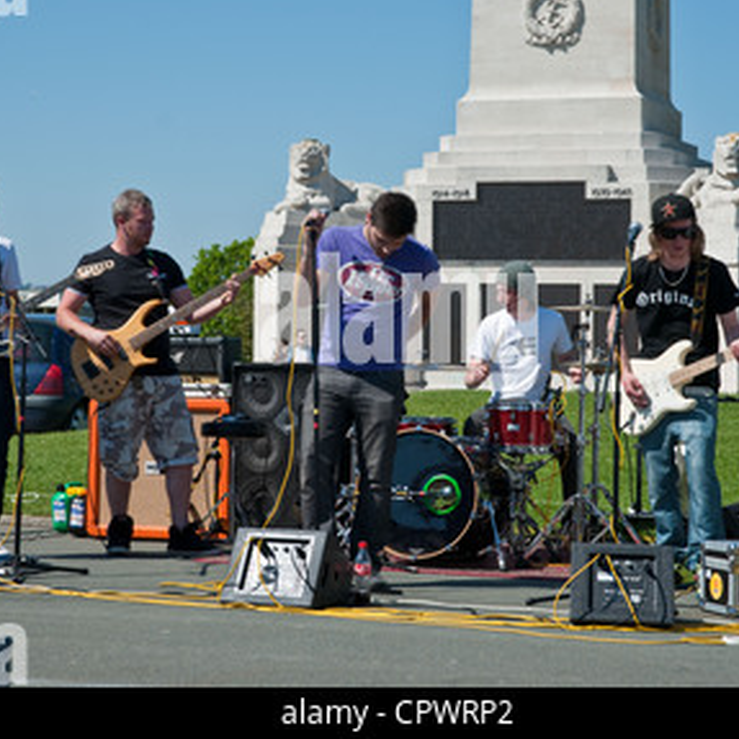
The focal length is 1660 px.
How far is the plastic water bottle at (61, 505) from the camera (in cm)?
1171.9
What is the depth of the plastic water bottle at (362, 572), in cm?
843.4
